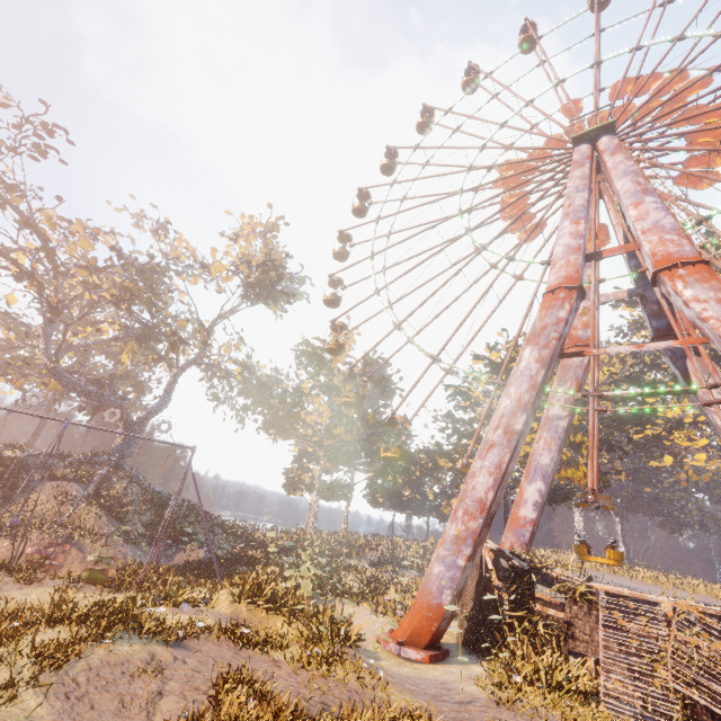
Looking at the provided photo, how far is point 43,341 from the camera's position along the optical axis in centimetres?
2861

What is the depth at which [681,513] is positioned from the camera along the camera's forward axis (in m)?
60.3

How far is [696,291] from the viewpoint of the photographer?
1376 centimetres

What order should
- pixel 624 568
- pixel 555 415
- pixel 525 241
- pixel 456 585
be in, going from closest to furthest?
pixel 456 585
pixel 555 415
pixel 525 241
pixel 624 568

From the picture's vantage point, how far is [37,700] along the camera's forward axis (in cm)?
616

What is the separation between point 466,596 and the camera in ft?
49.5

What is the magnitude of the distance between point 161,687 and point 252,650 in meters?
3.04

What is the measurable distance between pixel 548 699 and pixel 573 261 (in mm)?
16783

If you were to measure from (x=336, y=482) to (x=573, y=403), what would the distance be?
39280 millimetres

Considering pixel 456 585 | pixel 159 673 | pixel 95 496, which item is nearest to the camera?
pixel 159 673

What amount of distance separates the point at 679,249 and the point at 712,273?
1671mm

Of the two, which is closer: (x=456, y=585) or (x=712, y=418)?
(x=456, y=585)

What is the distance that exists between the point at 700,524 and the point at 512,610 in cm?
6702

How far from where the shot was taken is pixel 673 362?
18.4 meters

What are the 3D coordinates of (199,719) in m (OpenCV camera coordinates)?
(-2.91, 6.51, 6.54)

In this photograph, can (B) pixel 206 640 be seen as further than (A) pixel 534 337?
No

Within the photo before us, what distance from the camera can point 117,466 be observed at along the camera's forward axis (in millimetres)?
29078

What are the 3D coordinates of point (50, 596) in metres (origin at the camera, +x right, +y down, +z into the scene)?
(-10.58, 8.05, 12.29)

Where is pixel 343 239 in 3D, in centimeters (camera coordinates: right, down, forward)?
(-177, -1230, 3662)

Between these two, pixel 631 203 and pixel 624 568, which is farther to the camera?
pixel 624 568

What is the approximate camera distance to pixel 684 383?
18266mm

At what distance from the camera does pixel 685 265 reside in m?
14.4

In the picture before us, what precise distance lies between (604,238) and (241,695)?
26393 millimetres
